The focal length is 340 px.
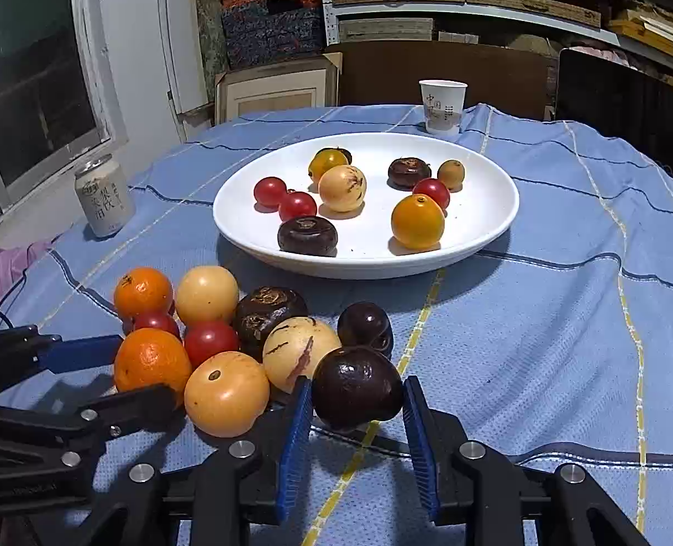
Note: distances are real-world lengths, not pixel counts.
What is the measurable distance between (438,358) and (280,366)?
86mm

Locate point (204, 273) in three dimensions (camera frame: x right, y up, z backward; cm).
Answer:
(-7.9, 0.1, -19.2)

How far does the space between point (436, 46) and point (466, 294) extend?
127.0 cm

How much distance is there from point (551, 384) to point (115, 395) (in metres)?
0.210

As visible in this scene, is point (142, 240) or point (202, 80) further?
point (202, 80)

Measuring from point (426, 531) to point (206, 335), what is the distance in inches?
5.72

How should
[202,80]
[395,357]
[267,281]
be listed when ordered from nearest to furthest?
[395,357], [267,281], [202,80]

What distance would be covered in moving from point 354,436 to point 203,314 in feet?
0.351

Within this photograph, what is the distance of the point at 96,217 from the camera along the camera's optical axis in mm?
327

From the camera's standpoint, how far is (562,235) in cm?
25.0

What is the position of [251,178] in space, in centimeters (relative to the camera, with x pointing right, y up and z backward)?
(-8.5, 9.6, -32.5)

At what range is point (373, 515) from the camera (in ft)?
0.369

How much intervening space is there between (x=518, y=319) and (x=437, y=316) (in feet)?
0.168

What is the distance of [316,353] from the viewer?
0.146 m

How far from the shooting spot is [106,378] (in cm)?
18.4

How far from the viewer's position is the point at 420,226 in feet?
0.705

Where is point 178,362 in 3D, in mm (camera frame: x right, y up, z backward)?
(-82, -44, -157)

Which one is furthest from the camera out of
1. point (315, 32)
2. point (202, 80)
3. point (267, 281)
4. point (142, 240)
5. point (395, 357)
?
point (202, 80)

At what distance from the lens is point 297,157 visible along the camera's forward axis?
362 millimetres

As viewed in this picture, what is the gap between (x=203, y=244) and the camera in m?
0.296

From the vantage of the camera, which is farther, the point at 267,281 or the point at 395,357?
the point at 267,281

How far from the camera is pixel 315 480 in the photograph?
5.11 inches

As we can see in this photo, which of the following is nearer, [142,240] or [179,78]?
[142,240]
